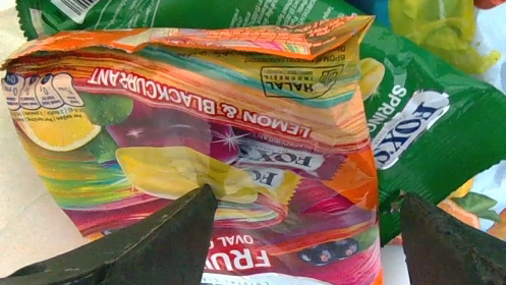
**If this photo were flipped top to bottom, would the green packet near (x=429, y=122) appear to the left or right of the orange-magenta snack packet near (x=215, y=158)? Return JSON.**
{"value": "right"}

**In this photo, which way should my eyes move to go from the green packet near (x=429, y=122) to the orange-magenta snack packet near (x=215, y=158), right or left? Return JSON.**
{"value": "left"}

